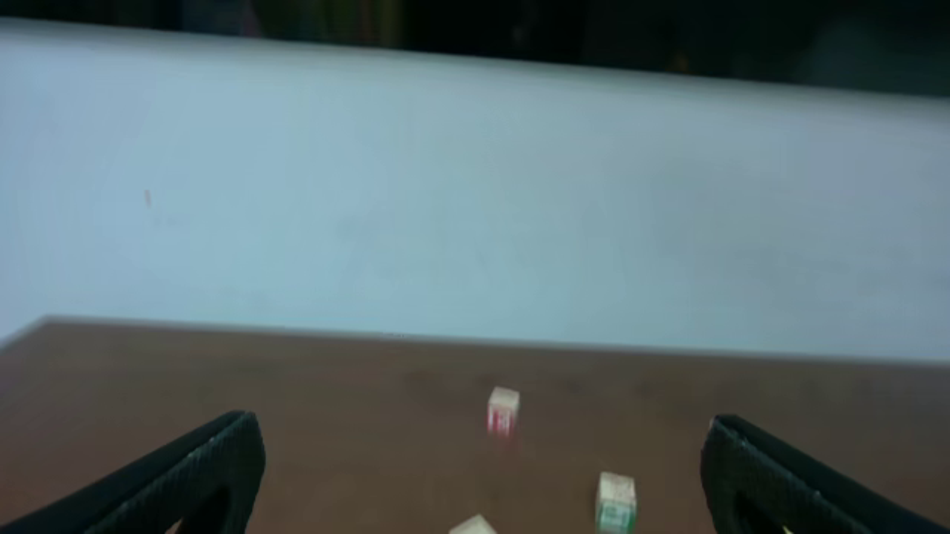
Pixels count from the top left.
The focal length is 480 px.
Prompt: to get to the block located at (x=615, y=488), which way does the gripper go and how far on each axis
a. right: 0.12 m / up: 0.29 m / forward: 0.22 m
b. left: 0.12 m / down: 0.29 m / forward: 0.22 m
c. right: 0.12 m / down: 0.29 m / forward: 0.22 m
d. left: 0.12 m / up: 0.29 m / forward: 0.22 m
Response: c

